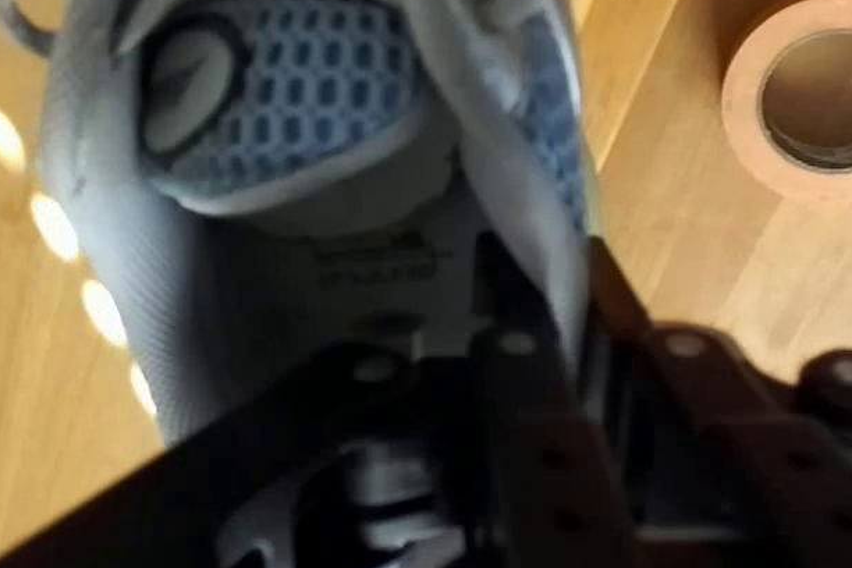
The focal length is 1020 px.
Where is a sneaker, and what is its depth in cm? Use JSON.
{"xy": [308, 123], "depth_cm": 13.8}
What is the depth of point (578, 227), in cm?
14.6
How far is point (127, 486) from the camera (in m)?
0.099
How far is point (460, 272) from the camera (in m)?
0.150
